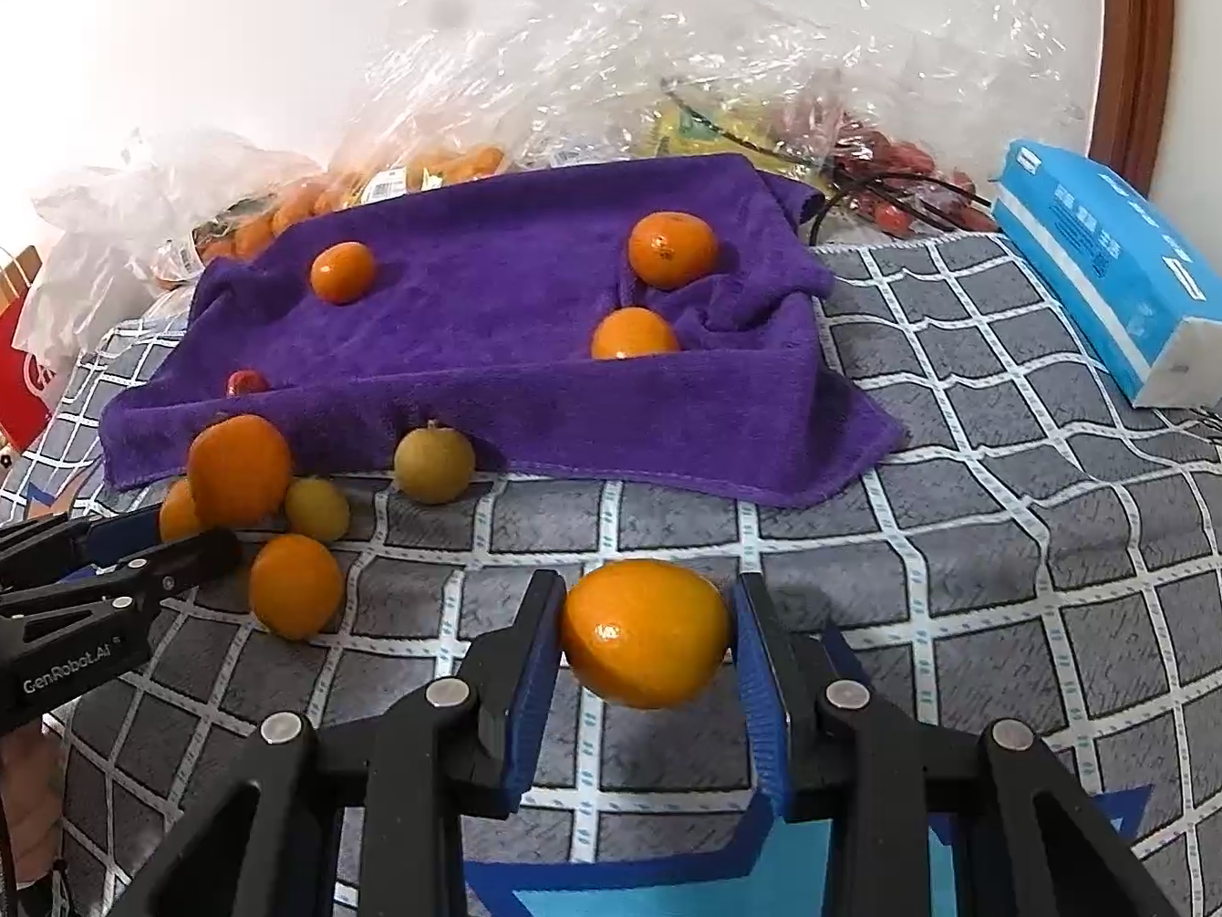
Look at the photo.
To tow the blue tissue pack seen at (1070, 197) toward the nearer side edge of the picture, do you pull it left?
Answer: no
Suppose the blue tissue pack seen at (1070, 197) gets packed so it sits right over the fruit seen at (644, 630). In the photo, does the blue tissue pack seen at (1070, 197) move left or right?
Answer: left
